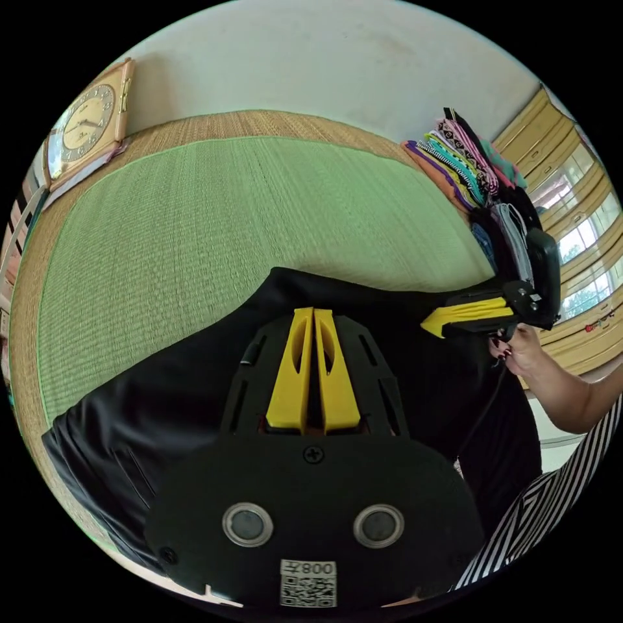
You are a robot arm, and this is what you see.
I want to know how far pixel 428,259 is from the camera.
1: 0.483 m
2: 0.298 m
2
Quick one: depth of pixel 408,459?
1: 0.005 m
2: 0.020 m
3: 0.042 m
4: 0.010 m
3
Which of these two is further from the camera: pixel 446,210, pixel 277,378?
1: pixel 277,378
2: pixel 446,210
2
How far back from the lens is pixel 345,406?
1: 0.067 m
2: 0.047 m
1
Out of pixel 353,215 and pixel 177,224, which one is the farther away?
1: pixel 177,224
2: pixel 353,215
2
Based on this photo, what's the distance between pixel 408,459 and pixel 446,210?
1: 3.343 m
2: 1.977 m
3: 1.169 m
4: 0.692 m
4
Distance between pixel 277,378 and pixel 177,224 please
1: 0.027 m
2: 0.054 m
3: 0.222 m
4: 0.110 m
3
